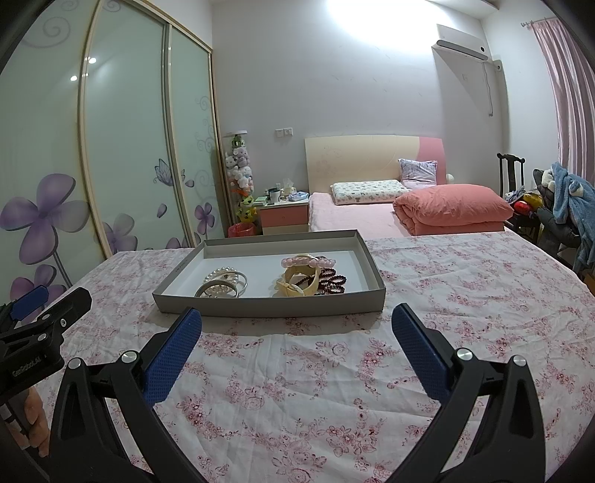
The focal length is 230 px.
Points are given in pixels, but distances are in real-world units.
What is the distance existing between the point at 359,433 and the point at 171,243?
62.45 inches

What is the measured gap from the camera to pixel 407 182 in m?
1.933

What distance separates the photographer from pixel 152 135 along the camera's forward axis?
1.164 m

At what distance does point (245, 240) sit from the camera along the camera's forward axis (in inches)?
18.33

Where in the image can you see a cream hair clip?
[301, 284]

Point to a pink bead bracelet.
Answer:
(309, 261)

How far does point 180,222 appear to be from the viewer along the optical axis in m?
1.540

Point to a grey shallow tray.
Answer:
(260,307)

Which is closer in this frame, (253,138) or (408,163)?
(408,163)

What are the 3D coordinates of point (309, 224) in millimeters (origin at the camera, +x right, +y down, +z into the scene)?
(83, -114, 1617)

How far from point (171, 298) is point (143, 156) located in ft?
4.170

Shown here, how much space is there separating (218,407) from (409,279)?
31.0 centimetres

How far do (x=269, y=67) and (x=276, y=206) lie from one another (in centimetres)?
148.0

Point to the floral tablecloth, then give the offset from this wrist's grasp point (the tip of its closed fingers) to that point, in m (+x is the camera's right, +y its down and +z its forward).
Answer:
(316, 390), offset (0.016, 0.100, 0.048)

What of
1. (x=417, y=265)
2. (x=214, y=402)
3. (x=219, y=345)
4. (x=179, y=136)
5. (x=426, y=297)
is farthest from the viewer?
(x=179, y=136)

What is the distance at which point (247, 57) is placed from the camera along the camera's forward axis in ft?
5.869

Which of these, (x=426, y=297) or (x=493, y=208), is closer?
(x=426, y=297)

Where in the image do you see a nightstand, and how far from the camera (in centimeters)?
(285,217), 205.5 centimeters

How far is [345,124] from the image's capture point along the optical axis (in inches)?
79.44

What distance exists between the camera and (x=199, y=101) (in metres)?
1.697

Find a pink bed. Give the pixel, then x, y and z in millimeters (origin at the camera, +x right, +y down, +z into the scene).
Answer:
(353,219), at (374, -146, 1503)

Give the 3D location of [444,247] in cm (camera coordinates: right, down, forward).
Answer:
(30.0, 1.3, 40.1)

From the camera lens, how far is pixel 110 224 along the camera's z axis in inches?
33.77
